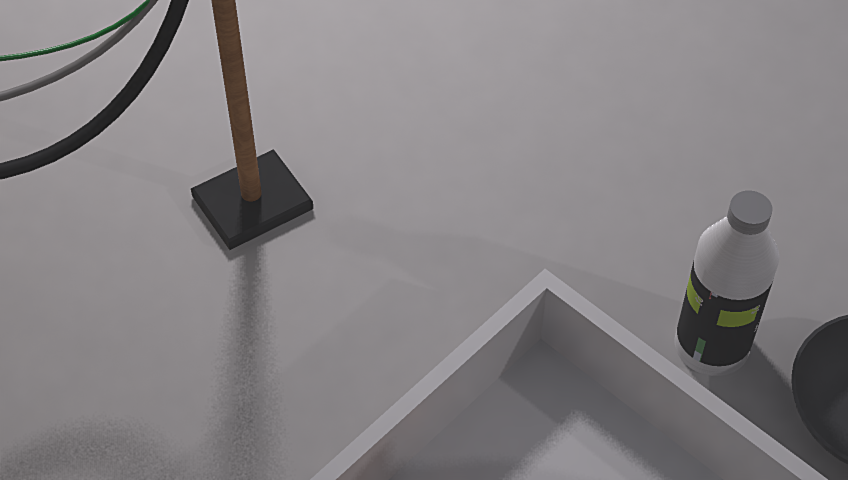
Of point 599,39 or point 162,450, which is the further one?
point 599,39

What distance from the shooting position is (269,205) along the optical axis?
1295 millimetres

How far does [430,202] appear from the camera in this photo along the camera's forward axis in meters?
1.316

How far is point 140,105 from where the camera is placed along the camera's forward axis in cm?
138.1

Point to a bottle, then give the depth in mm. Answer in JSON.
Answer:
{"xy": [728, 288], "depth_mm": 1117}

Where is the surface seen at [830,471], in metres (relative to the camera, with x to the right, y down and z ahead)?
(0.310, 0.177, 1.163)

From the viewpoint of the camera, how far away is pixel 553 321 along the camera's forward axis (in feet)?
3.927

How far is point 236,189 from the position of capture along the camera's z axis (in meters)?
1.305

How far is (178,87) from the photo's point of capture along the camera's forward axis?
1394 mm

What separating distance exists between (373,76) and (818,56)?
1.360 ft

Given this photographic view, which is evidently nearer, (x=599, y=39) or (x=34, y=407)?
(x=34, y=407)

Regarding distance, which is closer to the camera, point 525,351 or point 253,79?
point 525,351

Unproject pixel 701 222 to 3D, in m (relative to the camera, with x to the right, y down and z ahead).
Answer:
(0.237, -0.015, 1.304)

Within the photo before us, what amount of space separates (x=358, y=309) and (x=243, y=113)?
0.609ft

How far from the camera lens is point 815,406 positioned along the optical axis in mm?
1185

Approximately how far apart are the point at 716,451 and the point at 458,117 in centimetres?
40.4

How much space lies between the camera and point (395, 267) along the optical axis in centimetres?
127.5

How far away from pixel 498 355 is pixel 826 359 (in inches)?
10.30
